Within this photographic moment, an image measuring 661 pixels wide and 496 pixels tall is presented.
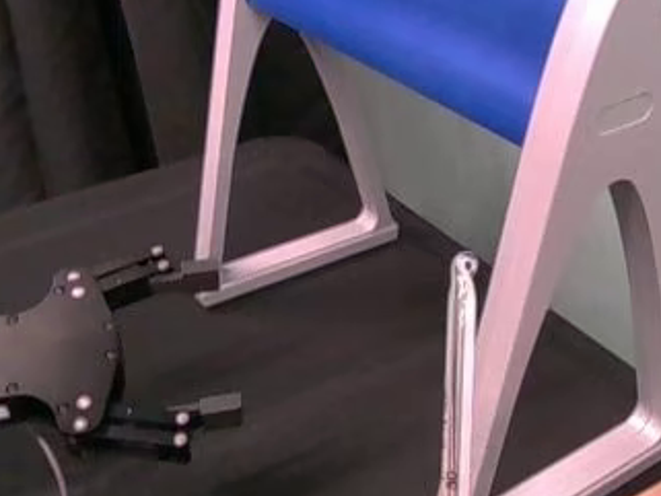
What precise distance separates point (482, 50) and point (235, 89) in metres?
0.23

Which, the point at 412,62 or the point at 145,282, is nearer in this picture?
the point at 412,62

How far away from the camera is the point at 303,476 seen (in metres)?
0.45

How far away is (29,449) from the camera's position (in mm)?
482

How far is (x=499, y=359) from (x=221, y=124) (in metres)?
0.28

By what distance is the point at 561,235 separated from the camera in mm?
302

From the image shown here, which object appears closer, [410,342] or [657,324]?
[657,324]

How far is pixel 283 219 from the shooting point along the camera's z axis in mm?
686

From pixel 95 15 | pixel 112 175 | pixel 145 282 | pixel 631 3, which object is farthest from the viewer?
pixel 112 175

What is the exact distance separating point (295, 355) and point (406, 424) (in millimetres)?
99

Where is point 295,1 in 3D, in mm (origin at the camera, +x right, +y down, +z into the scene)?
(-18, -136, 451)

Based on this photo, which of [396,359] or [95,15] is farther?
[95,15]

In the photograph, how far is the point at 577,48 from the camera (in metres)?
0.27

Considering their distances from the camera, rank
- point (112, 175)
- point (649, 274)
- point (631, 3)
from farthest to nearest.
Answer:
point (112, 175) > point (649, 274) > point (631, 3)

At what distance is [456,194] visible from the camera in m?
1.14

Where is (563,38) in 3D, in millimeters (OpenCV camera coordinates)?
(81, -73, 276)

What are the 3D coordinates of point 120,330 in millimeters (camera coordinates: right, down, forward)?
(-145, 58, 577)

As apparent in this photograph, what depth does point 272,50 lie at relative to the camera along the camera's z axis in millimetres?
1090

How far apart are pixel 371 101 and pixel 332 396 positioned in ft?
2.72

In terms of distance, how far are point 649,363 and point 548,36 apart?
19.6 cm

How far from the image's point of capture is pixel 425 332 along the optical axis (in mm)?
543

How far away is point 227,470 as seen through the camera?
0.46m

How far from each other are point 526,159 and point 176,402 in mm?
299
